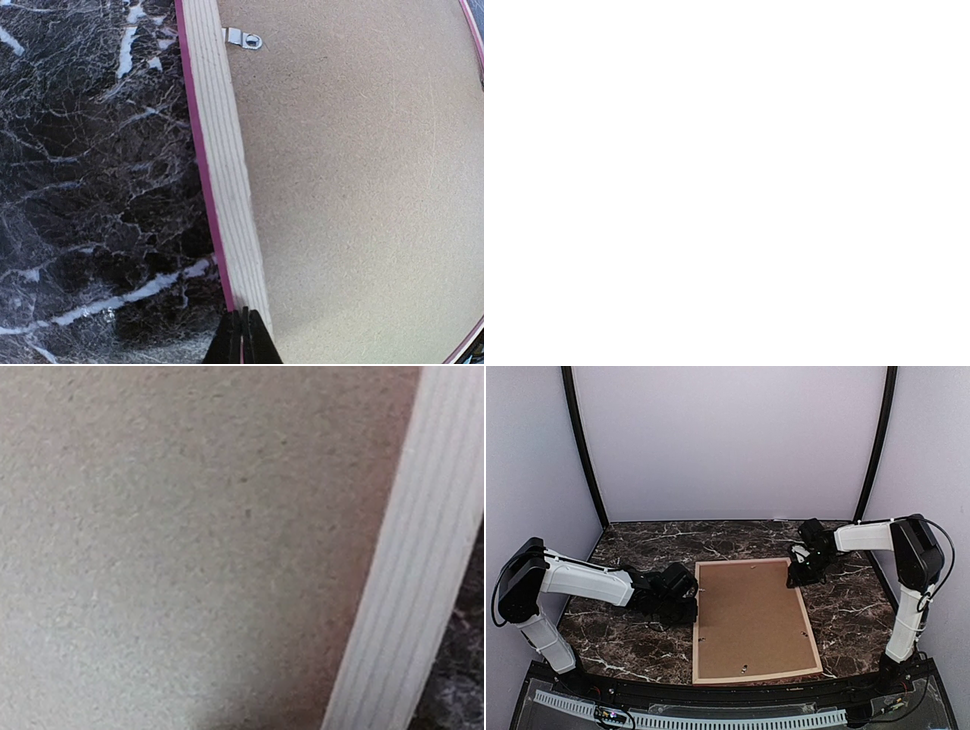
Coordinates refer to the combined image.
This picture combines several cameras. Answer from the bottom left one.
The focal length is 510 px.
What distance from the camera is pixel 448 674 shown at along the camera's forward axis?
0.095 meters

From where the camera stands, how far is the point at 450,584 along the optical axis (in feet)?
0.267

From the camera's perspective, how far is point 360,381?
8.5 centimetres

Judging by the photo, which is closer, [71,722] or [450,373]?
[450,373]

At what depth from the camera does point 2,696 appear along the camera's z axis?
0.396 feet

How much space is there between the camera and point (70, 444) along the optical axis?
0.102 metres

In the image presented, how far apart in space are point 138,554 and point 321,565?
3.7cm

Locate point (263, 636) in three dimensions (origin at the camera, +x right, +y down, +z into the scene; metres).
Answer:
(0.004, 0.017, 0.098)

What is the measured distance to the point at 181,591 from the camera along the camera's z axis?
0.101 meters

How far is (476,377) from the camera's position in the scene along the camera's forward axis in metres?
0.074

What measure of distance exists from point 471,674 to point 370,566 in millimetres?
33

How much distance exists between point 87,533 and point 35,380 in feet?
0.120

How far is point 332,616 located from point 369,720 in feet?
0.069

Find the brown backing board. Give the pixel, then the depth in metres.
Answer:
[129, 504], 0.101 metres

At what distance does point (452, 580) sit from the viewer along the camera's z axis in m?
0.081

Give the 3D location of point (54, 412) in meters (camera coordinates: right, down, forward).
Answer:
(-0.041, -0.029, 0.102)

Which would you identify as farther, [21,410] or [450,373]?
[21,410]
